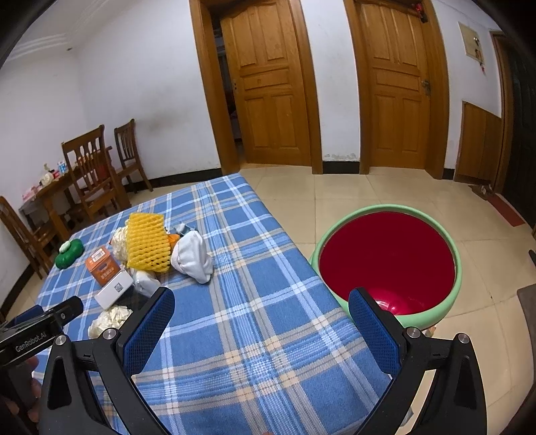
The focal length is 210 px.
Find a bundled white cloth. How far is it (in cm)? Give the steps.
Pixel: (190, 259)
Edges: (175, 244), (212, 265)
Apparent size = sqrt((212 - 175)**2 + (265 - 244)**2) = 43 px
Real size ~ 5.0 cm
Distance from the camera = focal length * real size / apparent size = 210 * 5.0 / 43 = 24.4 cm
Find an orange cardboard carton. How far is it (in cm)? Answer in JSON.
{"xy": [101, 265], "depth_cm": 22.3}
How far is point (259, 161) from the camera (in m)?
2.230
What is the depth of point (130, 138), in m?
1.830
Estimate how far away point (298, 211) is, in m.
1.358
